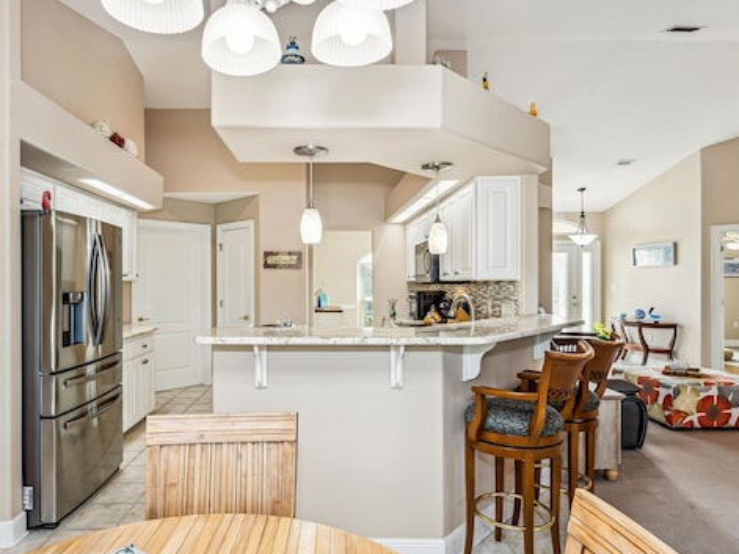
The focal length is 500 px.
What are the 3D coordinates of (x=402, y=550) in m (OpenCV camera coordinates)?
(0.15, 1.33, 2.43)

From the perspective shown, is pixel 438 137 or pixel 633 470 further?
pixel 633 470

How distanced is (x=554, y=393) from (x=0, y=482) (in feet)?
9.11

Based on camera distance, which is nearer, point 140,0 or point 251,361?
point 140,0

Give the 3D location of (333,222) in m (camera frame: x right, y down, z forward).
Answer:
(-0.50, -0.73, 6.63)

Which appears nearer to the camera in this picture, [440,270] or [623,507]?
[623,507]

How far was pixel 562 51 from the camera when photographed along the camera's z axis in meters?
4.45

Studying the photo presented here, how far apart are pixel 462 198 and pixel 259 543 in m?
3.74

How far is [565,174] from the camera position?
799 cm

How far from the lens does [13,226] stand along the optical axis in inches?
96.6

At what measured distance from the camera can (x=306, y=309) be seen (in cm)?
579

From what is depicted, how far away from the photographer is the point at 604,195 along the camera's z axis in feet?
31.1

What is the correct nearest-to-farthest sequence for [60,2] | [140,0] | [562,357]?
[140,0] < [562,357] < [60,2]

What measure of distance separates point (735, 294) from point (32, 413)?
12.2 meters

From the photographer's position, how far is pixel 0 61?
8.04ft

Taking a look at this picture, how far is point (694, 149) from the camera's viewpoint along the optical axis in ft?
24.0

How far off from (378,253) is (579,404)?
4.49m

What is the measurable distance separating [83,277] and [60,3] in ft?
6.69

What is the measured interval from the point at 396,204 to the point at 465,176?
7.06 feet

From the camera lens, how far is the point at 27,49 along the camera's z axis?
3.03m

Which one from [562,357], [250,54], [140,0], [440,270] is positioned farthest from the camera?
[440,270]

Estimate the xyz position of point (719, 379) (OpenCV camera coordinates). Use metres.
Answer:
(3.26, 0.96, 4.99)

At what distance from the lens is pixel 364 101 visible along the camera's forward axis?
259cm
